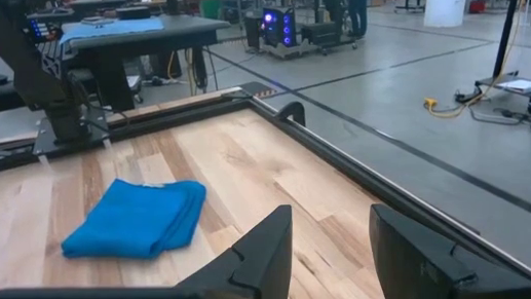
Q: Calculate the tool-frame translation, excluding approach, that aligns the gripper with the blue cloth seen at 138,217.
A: Left: 221 mm and down: 168 mm
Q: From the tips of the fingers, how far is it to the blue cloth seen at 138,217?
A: Approx. 396 mm
